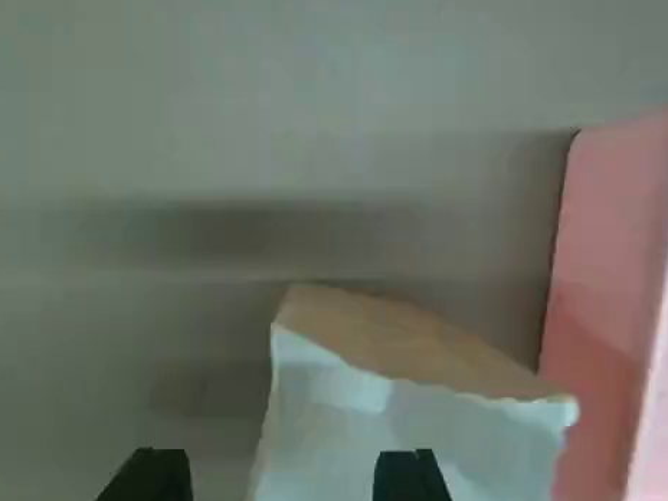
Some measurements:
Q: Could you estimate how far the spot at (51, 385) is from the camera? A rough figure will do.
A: about 28 centimeters
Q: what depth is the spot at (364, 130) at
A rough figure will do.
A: about 27 centimeters
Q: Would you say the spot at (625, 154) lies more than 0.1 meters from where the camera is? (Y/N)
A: Y
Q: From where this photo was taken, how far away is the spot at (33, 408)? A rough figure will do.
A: about 28 centimeters
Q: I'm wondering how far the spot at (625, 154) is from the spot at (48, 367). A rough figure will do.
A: about 28 centimeters
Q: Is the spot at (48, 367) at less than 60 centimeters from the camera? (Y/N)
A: Y
